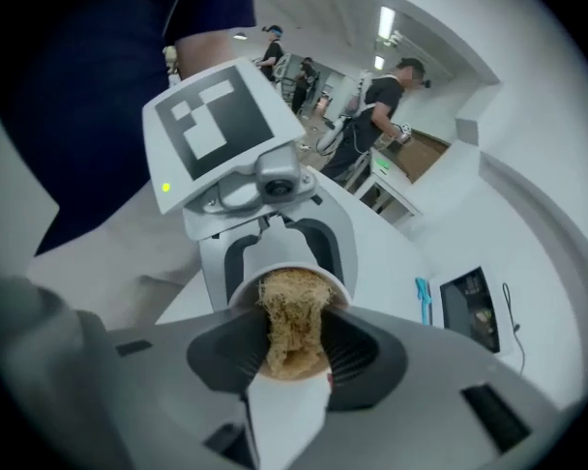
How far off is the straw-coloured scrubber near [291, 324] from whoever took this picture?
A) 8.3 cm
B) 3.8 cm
A
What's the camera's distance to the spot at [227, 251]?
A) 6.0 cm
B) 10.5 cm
B
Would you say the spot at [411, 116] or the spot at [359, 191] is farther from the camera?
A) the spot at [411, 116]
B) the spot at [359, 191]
A
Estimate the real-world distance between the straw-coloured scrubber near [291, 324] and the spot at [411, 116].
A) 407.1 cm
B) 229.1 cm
A
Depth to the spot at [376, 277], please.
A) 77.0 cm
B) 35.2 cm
B
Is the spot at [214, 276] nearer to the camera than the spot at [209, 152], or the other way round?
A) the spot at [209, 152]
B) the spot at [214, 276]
A
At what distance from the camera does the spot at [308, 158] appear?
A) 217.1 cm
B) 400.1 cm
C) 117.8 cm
A
